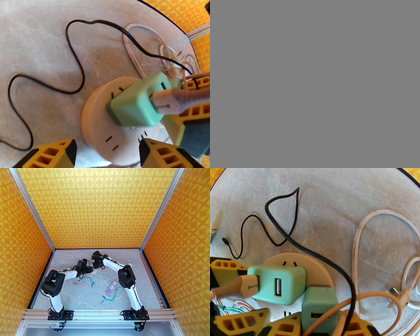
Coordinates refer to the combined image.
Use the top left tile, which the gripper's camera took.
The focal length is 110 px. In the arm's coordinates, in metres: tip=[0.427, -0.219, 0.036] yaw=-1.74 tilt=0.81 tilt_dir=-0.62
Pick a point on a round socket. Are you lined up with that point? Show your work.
Round socket: pixel (98, 131)
Spot straight below the gripper: (99, 138)
Gap right in the picture ≈ -0.001 m
Gap up in the picture ≈ 0.007 m
Picture right, in the arm's axes = (cos(yaw), sin(yaw)) = (cos(-1.74), sin(-1.74)) = (-0.168, -0.986)
Picture up, in the arm's axes = (-sin(yaw), cos(yaw)) = (0.986, -0.168)
Move = gap right × picture right + gap up × picture up = -0.001 × (-0.168, -0.986) + 0.007 × (0.986, -0.168) = (0.007, 0.000) m
Goal = tip + move = (0.427, -0.219) + (0.007, 0.000) = (0.434, -0.219) m
Length of the move = √(0.007² + 0.000²) = 0.007 m
Lined up (within 0.02 m)? 0.007 < 0.02, so yes
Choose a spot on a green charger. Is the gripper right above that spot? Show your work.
Green charger: pixel (136, 106)
Spot straight below the gripper: (99, 138)
Gap right in the picture ≈ 0.004 m
Gap up in the picture ≈ 0.027 m
Picture right, in the arm's axes = (cos(yaw), sin(yaw)) = (cos(-1.74), sin(-1.74)) = (-0.168, -0.986)
Picture up, in the arm's axes = (-sin(yaw), cos(yaw)) = (0.986, -0.168)
Move = gap right × picture right + gap up × picture up = 0.004 × (-0.168, -0.986) + 0.027 × (0.986, -0.168) = (0.026, -0.008) m
Goal = tip + move = (0.427, -0.219) + (0.026, -0.008) = (0.453, -0.227) m
Length of the move = √(0.026² + (-0.008)²) = 0.027 m
Lined up (within 0.02 m)? 0.027 ≥ 0.02, so no
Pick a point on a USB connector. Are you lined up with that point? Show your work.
USB connector: pixel (165, 103)
Spot straight below the gripper: (99, 138)
Gap right in the picture ≈ 0.013 m
Gap up in the picture ≈ 0.027 m
Picture right, in the arm's axes = (cos(yaw), sin(yaw)) = (cos(-1.74), sin(-1.74)) = (-0.168, -0.986)
Picture up, in the arm's axes = (-sin(yaw), cos(yaw)) = (0.986, -0.168)
Move = gap right × picture right + gap up × picture up = 0.013 × (-0.168, -0.986) + 0.027 × (0.986, -0.168) = (0.024, -0.017) m
Goal = tip + move = (0.427, -0.219) + (0.024, -0.017) = (0.451, -0.236) m
Length of the move = √(0.024² + (-0.017)²) = 0.029 m
Lined up (within 0.02 m)? 0.029 ≥ 0.02, so no
